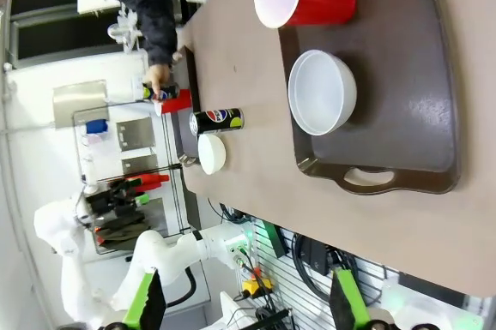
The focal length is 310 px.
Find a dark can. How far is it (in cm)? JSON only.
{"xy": [218, 120], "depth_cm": 67.2}
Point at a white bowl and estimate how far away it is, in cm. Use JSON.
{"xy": [321, 82], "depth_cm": 42.4}
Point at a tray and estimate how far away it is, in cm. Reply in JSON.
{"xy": [399, 131], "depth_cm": 34.3}
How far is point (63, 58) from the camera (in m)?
3.514
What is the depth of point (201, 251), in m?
1.106
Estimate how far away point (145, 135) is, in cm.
427.0
